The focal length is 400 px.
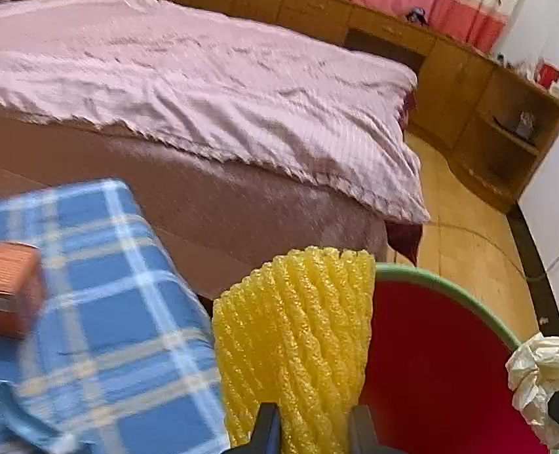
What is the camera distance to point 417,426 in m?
0.403

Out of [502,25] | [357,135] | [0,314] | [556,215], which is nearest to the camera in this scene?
[0,314]

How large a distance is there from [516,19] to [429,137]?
51.12 inches

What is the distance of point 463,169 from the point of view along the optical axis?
2328mm

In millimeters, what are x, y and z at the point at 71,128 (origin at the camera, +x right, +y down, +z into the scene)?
(-446, -231, 773)

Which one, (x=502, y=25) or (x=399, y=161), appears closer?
(x=399, y=161)

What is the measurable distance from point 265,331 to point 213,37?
5.280ft

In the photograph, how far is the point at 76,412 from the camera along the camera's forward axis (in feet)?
0.672

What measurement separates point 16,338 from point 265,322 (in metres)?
0.217

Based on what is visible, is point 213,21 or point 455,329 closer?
point 455,329

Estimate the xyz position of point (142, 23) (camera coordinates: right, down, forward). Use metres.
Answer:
(-0.623, -0.944, 1.590)

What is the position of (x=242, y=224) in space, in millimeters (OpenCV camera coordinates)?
(-70, -6, 758)

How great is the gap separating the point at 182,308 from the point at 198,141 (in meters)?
0.514

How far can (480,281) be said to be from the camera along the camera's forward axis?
4.906 feet

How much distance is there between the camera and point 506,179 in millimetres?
2230

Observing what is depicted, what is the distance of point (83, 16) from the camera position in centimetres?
157.9

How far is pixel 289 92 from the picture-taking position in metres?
0.953

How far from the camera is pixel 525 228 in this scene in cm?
187.0

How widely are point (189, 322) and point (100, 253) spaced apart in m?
0.108

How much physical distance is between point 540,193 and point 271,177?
1777mm

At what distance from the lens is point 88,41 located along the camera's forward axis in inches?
48.73

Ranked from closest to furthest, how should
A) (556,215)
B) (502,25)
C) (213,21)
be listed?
(556,215) → (213,21) → (502,25)

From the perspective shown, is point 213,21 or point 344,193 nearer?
point 344,193
